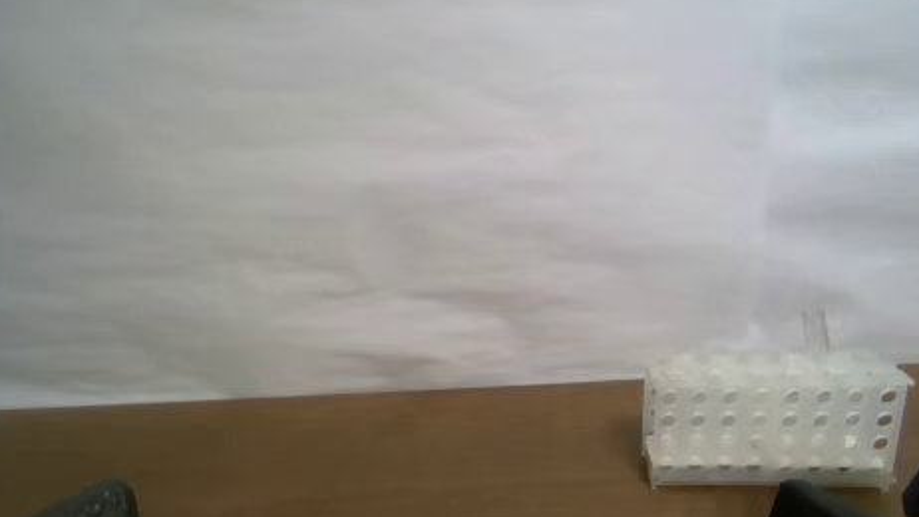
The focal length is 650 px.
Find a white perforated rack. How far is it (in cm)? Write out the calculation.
Location: (760, 418)
Edges: (643, 418), (900, 420)
Size in pixels = sqrt((900 - 643)^2 + (420 - 418)^2) = 257 px
Physical size ≈ 18.7 cm
Depth = focal length * physical size / size in pixels = 650 * 18.7 / 257 = 47.3 cm
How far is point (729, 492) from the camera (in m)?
0.49
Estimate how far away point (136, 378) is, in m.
0.71
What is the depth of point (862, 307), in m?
0.66
